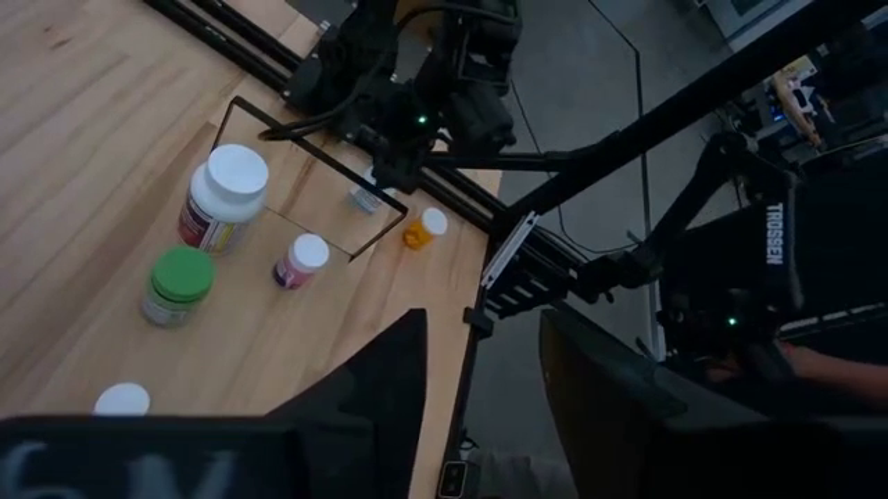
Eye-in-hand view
Input: Suppose something hits the white cap at pixel 125,401 on the side opposite the small white bottle at pixel 307,257. Does the white cap at pixel 125,401 move left or right in the image?
Output: right
Input: If every pixel's x is replaced by the image width minus x, which side of the white cap at pixel 125,401 does the small white bottle at pixel 307,257 land on, left or right?
Output: left
